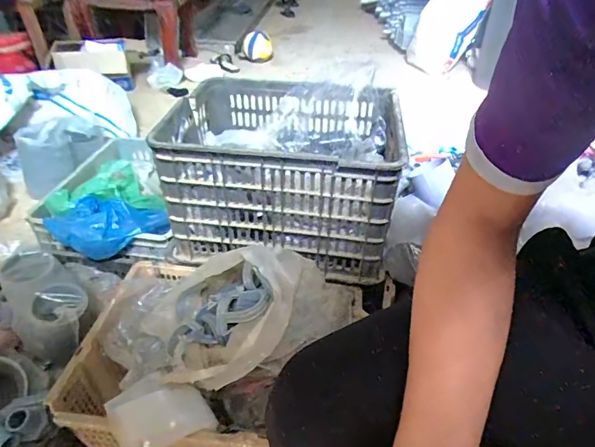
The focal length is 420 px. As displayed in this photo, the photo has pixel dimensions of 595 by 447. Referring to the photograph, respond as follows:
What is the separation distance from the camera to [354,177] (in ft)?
2.264

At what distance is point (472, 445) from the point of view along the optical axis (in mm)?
303

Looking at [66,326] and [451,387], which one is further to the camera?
[66,326]

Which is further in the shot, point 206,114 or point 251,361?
point 206,114

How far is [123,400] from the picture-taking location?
2.062 feet

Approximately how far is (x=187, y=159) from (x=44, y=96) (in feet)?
4.464

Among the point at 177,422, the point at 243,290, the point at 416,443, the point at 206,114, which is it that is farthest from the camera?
the point at 206,114

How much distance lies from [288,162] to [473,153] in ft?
1.305

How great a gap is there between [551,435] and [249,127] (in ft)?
2.810

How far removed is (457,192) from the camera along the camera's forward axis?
37.2 cm

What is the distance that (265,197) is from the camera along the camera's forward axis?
2.461 feet

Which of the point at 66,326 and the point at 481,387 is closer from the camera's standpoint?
the point at 481,387

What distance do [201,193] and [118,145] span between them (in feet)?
2.159

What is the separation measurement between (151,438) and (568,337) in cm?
52.5

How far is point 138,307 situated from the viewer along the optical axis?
0.813 meters

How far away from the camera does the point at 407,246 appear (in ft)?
2.676

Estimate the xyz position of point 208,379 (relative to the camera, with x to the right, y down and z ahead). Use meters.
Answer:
(-0.133, 0.232, 0.624)

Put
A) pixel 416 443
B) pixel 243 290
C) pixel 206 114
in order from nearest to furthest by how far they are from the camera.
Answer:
1. pixel 416 443
2. pixel 243 290
3. pixel 206 114

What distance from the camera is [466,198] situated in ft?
1.200

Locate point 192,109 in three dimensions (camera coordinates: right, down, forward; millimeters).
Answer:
(-225, -243, 895)

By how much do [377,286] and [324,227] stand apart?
0.590ft

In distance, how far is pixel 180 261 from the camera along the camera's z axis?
2.898ft

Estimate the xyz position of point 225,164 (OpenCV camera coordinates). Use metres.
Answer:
(-0.123, -0.100, 0.714)
